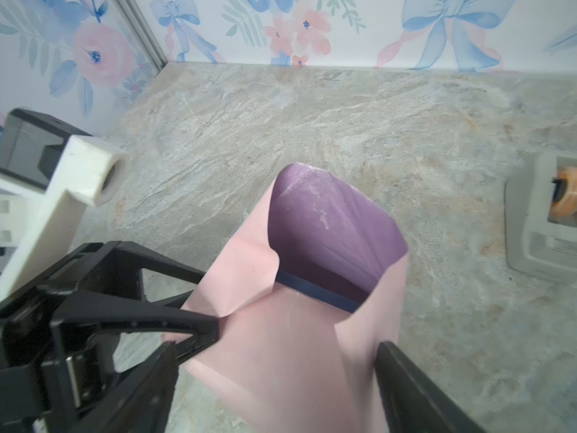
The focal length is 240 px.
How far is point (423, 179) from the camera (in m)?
0.324
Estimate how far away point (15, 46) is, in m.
0.457
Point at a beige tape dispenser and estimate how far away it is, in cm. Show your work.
Position in the image: (545, 232)
Edge pixels: (546, 279), (560, 150)
Size in the image = √((560 - 546)² + (279 - 150)²) = 130 px
Actual size ≈ 12.3 cm
Distance = focal length × actual size / size in the image = 240 × 12.3 / 130 = 22.7 cm
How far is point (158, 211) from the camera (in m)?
0.403
